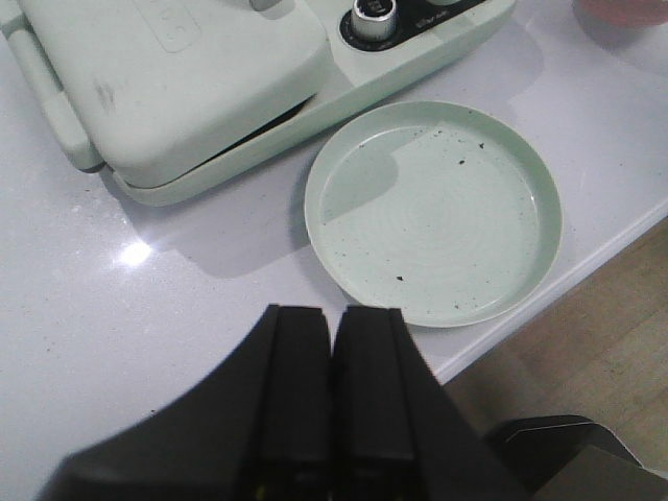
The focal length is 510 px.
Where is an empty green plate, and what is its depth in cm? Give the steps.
Pixel: (433, 214)
Edges: (315, 160), (550, 265)
Apparent span = √((550 − 315)² + (265 − 160)²) = 257 px
Actual span ≈ 18.3 cm
Depth = focal length × actual span ÷ apparent span = 510 × 18.3 ÷ 257 = 36.3 cm
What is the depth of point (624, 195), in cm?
39.4
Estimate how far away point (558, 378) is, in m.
1.060
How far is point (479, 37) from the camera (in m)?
0.409
